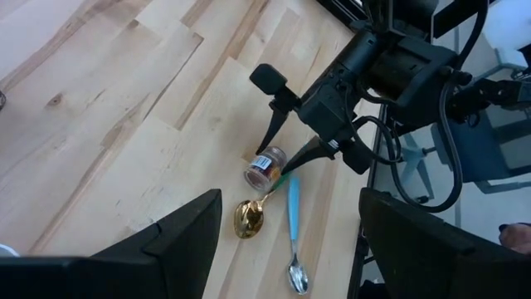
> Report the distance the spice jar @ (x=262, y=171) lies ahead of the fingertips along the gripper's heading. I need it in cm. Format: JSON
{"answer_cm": 21.6}
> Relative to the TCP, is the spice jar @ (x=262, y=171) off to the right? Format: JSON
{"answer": false}
